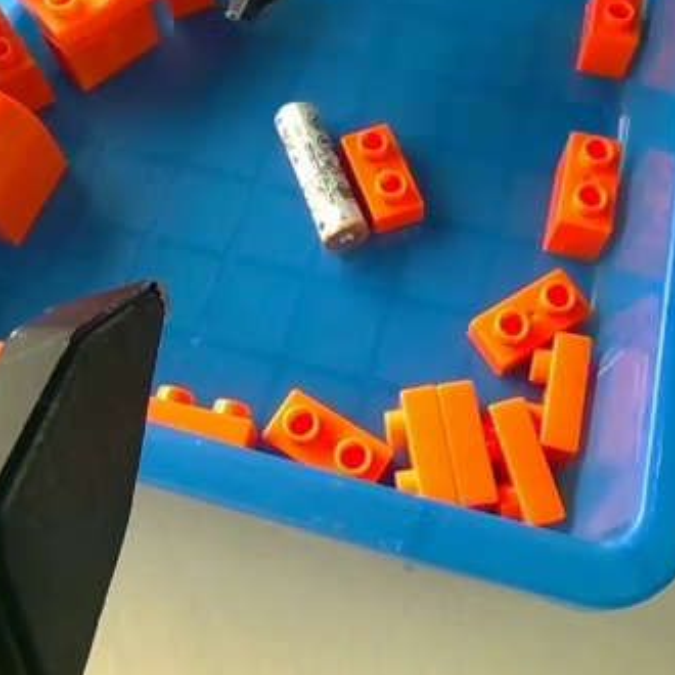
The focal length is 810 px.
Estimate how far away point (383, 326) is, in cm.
21.4
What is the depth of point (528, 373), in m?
0.206
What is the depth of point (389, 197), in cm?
21.6
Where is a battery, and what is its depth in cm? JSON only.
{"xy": [326, 189], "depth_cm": 21.8}
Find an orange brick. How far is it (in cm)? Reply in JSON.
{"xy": [514, 328], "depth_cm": 20.3}
